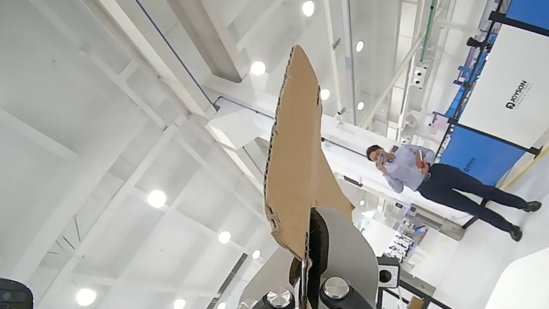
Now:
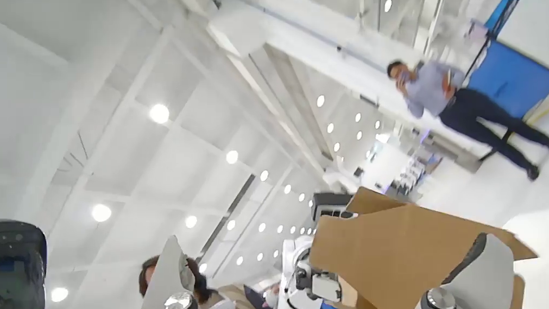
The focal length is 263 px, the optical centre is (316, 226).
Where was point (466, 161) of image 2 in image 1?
[450, 229]
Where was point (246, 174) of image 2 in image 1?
[238, 254]
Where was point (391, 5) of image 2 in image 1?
[363, 106]
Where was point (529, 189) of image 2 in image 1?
[516, 248]
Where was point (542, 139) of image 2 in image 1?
[517, 202]
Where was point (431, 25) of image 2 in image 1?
[400, 119]
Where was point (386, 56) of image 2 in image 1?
[364, 144]
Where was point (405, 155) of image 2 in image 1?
[392, 229]
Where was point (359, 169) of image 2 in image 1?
hidden
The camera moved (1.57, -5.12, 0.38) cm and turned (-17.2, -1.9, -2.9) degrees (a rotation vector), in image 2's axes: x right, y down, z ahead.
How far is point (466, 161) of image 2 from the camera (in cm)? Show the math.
In image 1: (450, 229)
Lens distortion: too large to triangulate
Depth by eye ≈ 414.1 cm
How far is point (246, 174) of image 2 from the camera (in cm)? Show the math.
In image 1: (238, 254)
Lens distortion: small
With the camera's turn undone = (238, 254) rotated by (17.2, 1.9, 2.9) degrees = (247, 171)
Shift in y = 171 − 174 = -3 px, too small to triangulate
Depth by eye ≈ 486.4 cm
